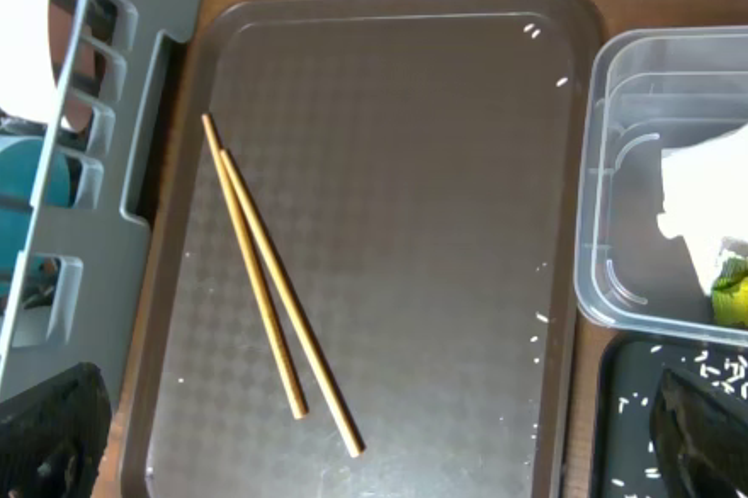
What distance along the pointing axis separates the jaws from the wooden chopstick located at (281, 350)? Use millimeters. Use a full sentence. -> The forward offset of the wooden chopstick located at (281, 350) from the gripper's fingertips along the gripper's axis is 235 millimeters.
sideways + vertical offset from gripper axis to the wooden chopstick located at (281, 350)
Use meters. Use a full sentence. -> The sideways and vertical offset from the gripper's axis to the wooden chopstick located at (281, 350) is 0.064 meters left and 0.173 meters down.
